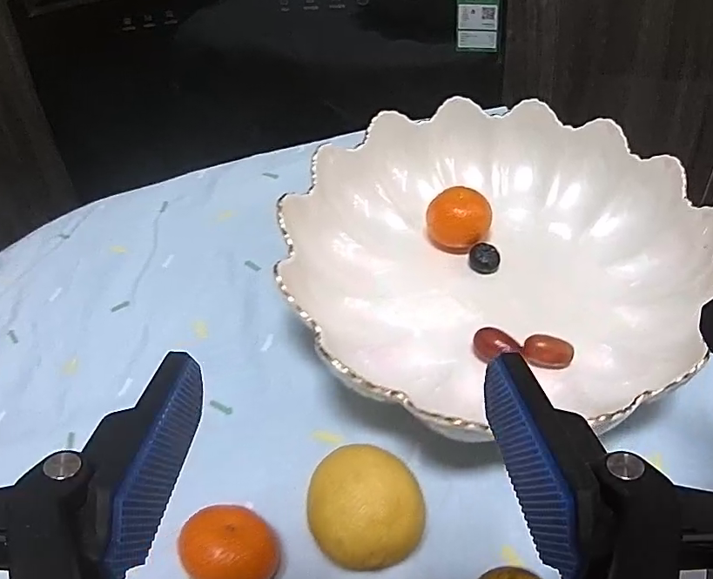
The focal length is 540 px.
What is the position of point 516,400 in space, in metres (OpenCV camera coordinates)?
(0.031, 0.022, 0.101)

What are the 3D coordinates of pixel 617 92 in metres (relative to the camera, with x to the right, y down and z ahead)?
(0.307, -0.219, 0.537)

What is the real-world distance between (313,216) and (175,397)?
0.832 ft

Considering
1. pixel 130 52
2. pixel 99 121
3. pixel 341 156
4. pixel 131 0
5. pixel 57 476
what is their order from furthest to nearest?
1. pixel 99 121
2. pixel 130 52
3. pixel 131 0
4. pixel 341 156
5. pixel 57 476

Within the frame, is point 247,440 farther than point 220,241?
No

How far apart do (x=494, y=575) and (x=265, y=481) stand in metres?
0.129

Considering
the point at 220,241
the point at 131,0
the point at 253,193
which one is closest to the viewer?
the point at 220,241

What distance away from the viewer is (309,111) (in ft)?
1.952

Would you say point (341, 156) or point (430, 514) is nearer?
point (430, 514)

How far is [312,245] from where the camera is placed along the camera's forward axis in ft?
1.096

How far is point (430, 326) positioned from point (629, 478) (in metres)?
0.256

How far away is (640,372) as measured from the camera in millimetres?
272

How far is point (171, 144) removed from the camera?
2.116ft

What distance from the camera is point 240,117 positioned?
60.8 cm

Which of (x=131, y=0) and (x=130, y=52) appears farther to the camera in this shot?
(x=130, y=52)

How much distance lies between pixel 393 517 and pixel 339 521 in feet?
0.074

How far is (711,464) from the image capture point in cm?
24.6

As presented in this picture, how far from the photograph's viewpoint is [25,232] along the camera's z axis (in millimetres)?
655

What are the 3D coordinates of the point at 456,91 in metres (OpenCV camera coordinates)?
(0.113, -0.218, 0.561)

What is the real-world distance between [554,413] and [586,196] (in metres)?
0.325

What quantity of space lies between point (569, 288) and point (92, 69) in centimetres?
58.5

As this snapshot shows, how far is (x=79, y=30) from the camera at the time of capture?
1.712 ft

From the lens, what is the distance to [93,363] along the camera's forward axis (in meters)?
0.328
